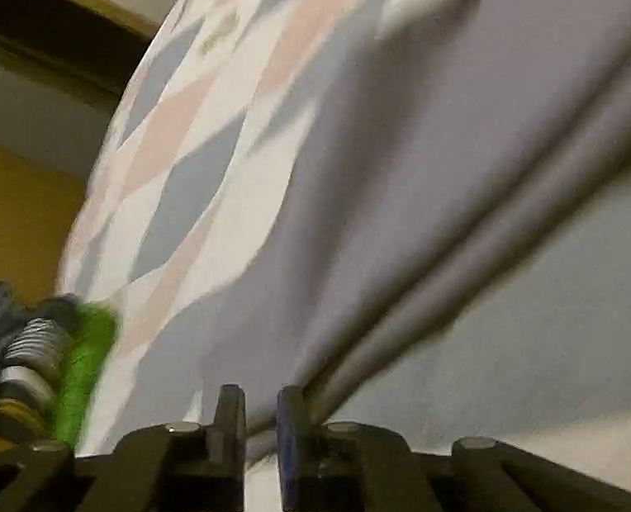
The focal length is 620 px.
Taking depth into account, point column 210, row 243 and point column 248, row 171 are 0.050 m apart.
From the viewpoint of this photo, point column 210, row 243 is 0.375 m away.
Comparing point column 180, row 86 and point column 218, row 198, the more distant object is point column 180, row 86.
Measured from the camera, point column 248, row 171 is 0.368 m away.
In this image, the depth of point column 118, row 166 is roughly 0.739 m.
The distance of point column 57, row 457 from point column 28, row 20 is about 3.524 m.
